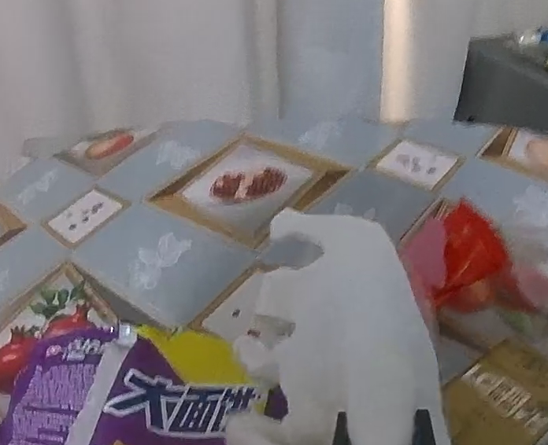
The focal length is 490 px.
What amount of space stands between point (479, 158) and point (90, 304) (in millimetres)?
342

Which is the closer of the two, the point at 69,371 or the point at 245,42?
the point at 69,371

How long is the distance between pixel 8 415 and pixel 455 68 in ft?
3.376

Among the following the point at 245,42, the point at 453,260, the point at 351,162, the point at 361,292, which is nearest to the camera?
the point at 361,292

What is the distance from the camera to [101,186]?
0.436 meters

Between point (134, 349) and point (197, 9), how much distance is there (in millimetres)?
888

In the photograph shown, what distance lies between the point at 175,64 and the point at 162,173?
2.168 feet

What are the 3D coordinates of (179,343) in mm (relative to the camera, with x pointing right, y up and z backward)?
(-51, -60, -244)

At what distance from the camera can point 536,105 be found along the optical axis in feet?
2.714

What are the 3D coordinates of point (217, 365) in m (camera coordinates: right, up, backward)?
(-0.029, -0.070, -0.234)

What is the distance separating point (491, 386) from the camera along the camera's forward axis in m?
0.193

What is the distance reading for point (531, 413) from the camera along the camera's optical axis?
0.585 feet

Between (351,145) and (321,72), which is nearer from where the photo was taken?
(351,145)

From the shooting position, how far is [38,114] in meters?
1.001

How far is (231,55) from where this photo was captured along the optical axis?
3.354ft

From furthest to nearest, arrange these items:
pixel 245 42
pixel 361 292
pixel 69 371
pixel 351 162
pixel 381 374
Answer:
1. pixel 245 42
2. pixel 351 162
3. pixel 69 371
4. pixel 361 292
5. pixel 381 374

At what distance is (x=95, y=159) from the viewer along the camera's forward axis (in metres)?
0.484

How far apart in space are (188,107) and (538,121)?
73.4cm

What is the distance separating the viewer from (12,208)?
43.4 cm

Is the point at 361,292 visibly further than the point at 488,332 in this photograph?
No

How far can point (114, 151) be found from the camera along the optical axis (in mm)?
491

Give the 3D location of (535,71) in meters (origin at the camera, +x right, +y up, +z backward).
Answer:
(0.497, 0.324, -0.838)

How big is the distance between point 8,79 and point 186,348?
0.977 metres
